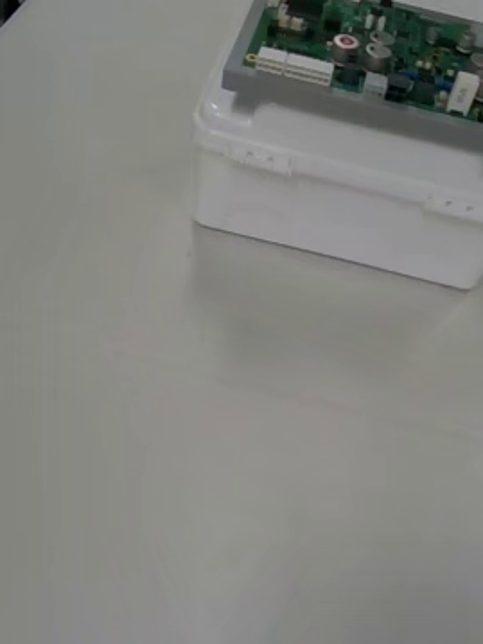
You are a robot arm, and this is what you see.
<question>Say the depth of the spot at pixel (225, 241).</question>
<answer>57.1 centimeters.</answer>
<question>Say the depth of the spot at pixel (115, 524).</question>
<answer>41.3 centimeters.</answer>
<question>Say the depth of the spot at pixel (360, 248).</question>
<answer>54.1 centimeters.</answer>
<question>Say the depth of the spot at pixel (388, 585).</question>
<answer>40.8 centimeters.</answer>
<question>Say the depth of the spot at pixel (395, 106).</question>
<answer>45.4 centimeters.</answer>
